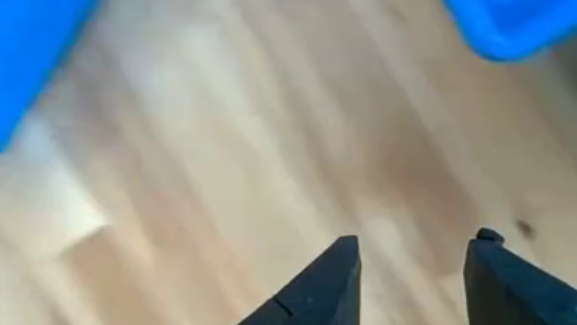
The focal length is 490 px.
Measured from the camera, pixel x=426, y=74 is 228mm away.
Measured from the camera, pixel x=284, y=23 is 242mm away.
Measured from the camera, pixel x=285, y=62 is 243mm away.
Measured from the camera, pixel x=447, y=316 is 236mm away.
Measured from the camera, pixel x=295, y=12 is 240mm away.
Measured from the camera, pixel x=519, y=267 is 81mm away.
